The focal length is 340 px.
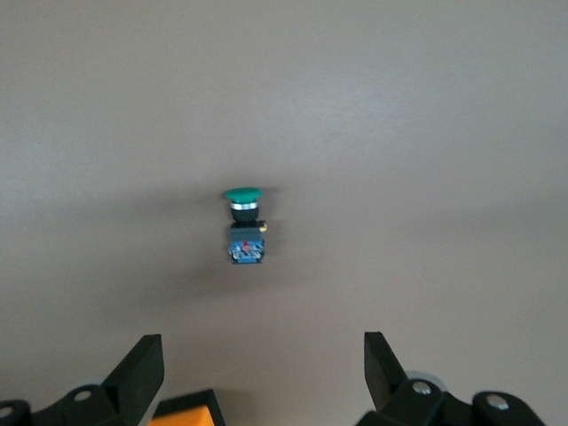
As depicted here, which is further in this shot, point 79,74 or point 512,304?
point 512,304

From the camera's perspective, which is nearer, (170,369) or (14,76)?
(14,76)

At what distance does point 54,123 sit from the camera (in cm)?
35.9

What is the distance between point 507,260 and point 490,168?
4.37 inches

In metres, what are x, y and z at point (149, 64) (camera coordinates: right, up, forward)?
(-0.140, 0.154, 0.350)

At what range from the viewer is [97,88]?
353 mm

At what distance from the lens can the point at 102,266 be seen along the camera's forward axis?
1.275ft

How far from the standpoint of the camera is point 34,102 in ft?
1.164

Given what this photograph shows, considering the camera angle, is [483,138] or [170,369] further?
[170,369]

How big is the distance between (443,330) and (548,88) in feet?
0.957

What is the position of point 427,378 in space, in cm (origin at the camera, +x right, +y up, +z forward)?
(17.4, -20.2, 42.0)

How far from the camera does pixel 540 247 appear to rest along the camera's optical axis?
0.393 m

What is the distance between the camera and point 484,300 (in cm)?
40.4

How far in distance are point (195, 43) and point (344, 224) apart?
246mm

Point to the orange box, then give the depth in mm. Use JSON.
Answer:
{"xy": [187, 407], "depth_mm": 399}

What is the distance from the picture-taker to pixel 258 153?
36.8 cm

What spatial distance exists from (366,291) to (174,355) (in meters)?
0.241

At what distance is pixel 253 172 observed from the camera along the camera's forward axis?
0.372 metres
